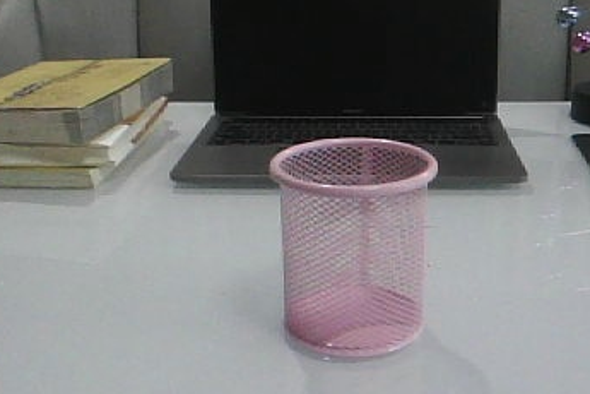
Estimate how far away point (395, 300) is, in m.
0.447
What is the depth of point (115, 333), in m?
0.488
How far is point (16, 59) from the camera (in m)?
1.176
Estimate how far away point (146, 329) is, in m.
0.491
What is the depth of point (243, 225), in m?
0.646
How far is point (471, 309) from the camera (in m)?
0.512
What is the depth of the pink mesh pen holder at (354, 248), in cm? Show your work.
Physical span: about 13.0 cm
Edges: (354, 137), (354, 358)
Span in pixels = 358 - 137 = 221 px
Focal length: about 840 px
Distance from the camera = focal length * physical span / span in pixels = 840 * 13.0 / 221 = 49.4 cm
